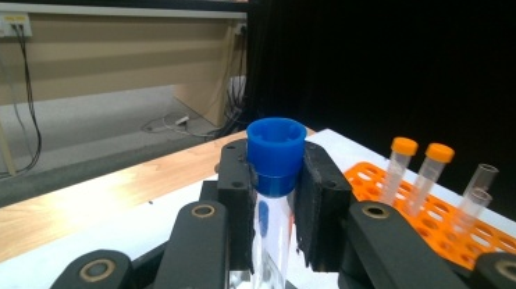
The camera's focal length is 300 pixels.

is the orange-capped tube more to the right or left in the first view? Right
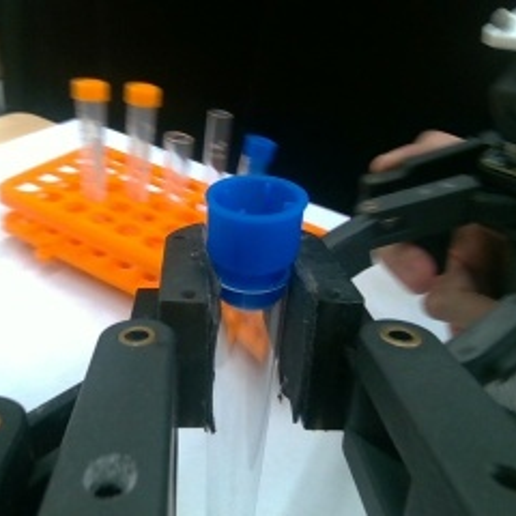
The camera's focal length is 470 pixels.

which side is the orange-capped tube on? Left
